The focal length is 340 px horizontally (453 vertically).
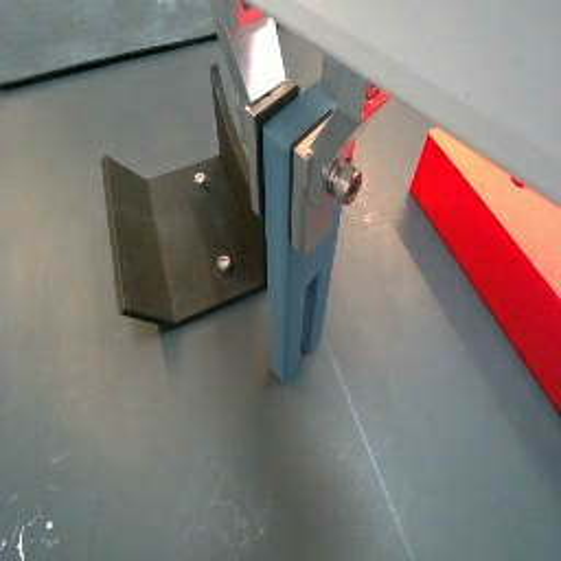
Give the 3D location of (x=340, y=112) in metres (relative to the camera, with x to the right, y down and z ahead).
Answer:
(0.023, -0.043, 0.117)

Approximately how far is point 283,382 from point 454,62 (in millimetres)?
196

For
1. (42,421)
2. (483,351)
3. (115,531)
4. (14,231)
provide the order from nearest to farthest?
(115,531), (42,421), (483,351), (14,231)

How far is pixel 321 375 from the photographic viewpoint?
0.788 feet

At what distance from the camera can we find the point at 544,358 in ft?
0.746

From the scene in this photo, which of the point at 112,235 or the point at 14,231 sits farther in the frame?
the point at 14,231

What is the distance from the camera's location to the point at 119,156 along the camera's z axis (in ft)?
1.098

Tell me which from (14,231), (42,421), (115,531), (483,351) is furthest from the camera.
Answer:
(14,231)

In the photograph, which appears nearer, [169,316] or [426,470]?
[426,470]

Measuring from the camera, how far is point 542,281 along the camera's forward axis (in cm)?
21.6

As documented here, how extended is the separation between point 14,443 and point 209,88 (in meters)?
0.306

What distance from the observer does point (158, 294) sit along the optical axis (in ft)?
0.822

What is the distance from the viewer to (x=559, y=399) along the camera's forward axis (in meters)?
0.225

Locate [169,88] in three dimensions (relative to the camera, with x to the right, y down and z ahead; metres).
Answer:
(-0.117, -0.162, 0.382)

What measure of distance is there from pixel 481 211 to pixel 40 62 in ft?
1.512

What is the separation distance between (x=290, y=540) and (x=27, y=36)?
1.516ft

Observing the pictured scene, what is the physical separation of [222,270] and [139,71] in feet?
0.813

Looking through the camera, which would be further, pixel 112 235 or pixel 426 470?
pixel 112 235

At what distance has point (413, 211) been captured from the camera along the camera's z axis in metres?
0.305

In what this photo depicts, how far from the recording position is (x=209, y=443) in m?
0.220

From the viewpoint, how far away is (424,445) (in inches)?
8.65

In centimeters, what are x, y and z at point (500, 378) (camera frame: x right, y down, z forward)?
(16.0, 5.2, 23.9)

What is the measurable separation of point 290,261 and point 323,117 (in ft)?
0.176
